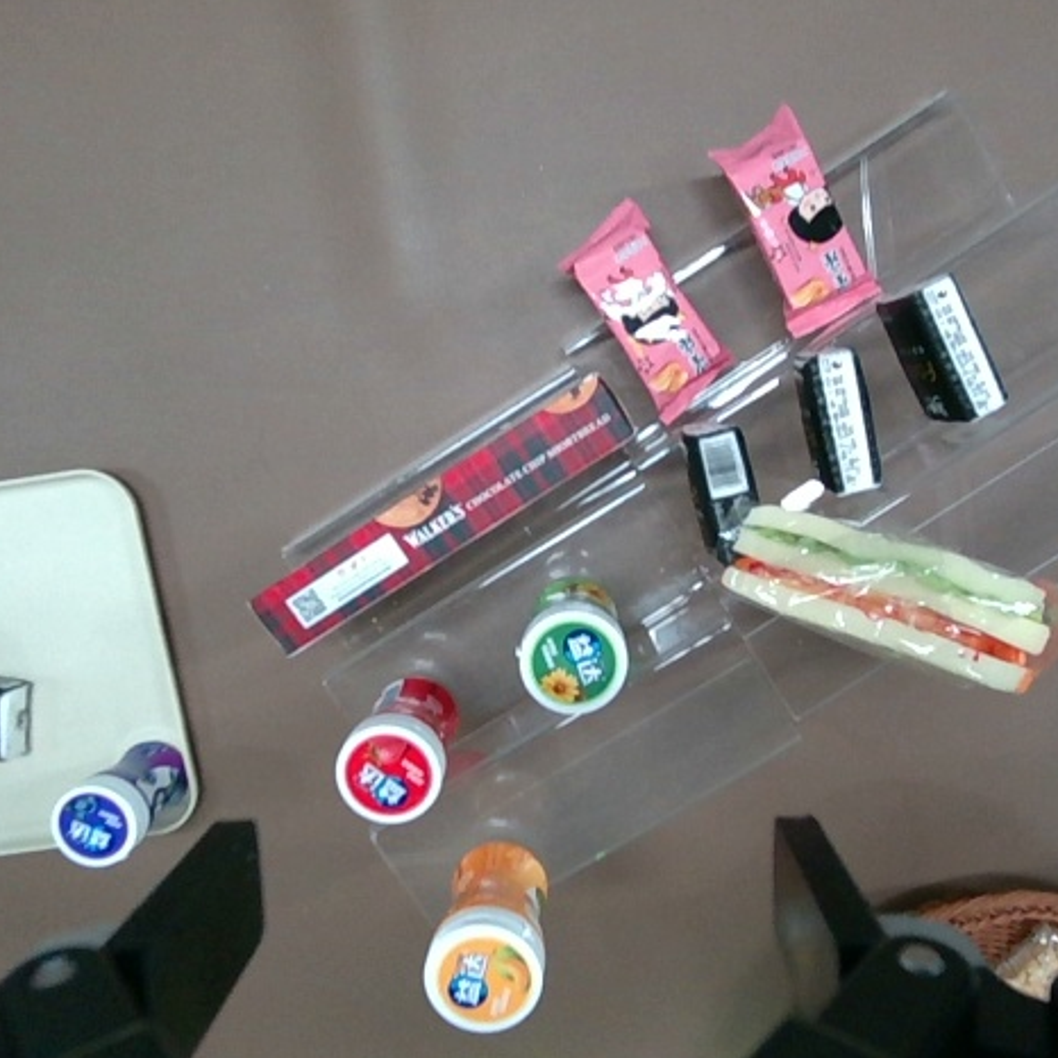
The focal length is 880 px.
For the shortest reach from an image edge to the sandwich, should the arm enter from the right or left edge? Right
Ignoring the half of the frame that the sandwich is missing from, which half remains to look at, left or right? Right
